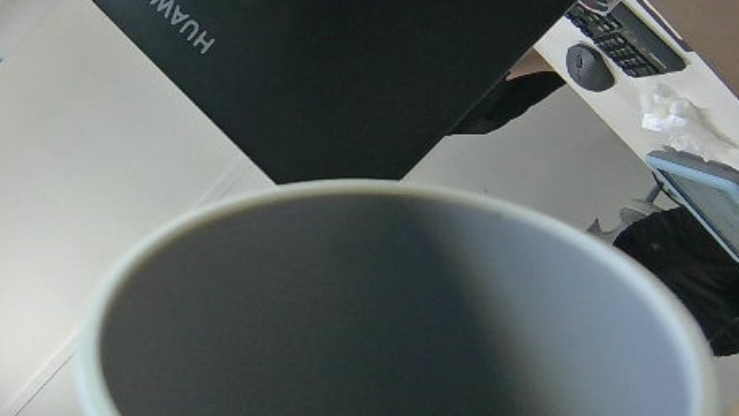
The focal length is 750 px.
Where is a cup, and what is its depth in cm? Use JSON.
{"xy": [324, 358], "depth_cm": 15.1}
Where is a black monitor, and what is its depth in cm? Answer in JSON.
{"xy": [343, 28], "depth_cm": 69.1}
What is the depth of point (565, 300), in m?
0.132
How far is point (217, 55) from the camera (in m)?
0.707
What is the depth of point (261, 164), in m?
0.681
